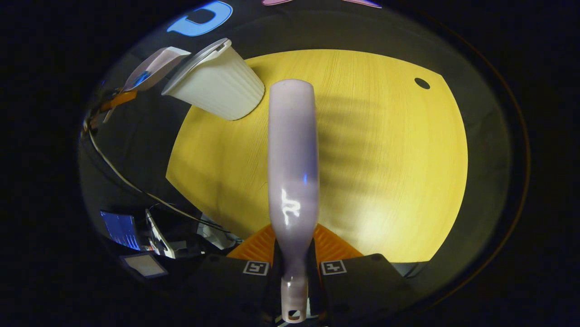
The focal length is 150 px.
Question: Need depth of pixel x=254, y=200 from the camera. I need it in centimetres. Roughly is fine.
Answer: ~33 cm

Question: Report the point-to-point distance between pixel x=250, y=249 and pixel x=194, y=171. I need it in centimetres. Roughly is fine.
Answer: ~48 cm

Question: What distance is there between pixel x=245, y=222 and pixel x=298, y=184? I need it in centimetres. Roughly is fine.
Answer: ~31 cm

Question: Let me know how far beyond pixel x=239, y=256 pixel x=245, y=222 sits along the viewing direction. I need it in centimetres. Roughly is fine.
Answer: ~26 cm

